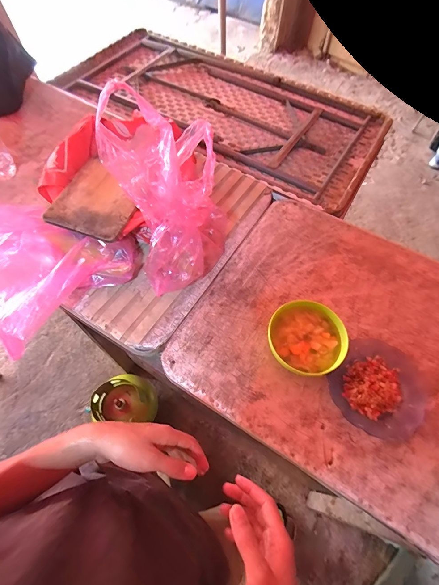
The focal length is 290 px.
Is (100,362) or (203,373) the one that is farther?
(100,362)

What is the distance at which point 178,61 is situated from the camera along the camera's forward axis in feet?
3.940

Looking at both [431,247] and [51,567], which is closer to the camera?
[51,567]

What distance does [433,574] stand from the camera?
1.014m

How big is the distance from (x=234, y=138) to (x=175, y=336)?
2.499 feet

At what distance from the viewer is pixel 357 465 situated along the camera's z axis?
1.685ft

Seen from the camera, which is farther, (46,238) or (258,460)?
(258,460)

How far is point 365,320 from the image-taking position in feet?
2.124

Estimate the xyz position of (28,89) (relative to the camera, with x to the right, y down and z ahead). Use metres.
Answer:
(-0.634, -0.676, 0.971)

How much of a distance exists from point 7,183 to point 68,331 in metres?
0.856

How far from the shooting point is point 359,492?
492 mm

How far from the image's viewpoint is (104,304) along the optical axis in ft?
2.143

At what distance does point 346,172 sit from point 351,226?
28.1cm

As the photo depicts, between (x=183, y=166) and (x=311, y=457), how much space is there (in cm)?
63.8

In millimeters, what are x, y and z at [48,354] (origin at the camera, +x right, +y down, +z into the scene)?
(-813, 297, 1371)

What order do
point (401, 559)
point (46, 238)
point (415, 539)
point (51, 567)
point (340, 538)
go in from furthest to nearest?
point (340, 538)
point (401, 559)
point (46, 238)
point (415, 539)
point (51, 567)

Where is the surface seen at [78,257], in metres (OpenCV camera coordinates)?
(-0.301, -0.075, 0.619)

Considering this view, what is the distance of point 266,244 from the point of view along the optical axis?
2.440 ft

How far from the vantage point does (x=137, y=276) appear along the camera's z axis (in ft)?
2.259

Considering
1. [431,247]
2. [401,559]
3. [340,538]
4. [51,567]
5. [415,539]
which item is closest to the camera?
[51,567]

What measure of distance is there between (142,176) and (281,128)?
755 mm

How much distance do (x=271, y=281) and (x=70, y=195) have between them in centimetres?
49.8

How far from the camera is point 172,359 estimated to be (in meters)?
0.601
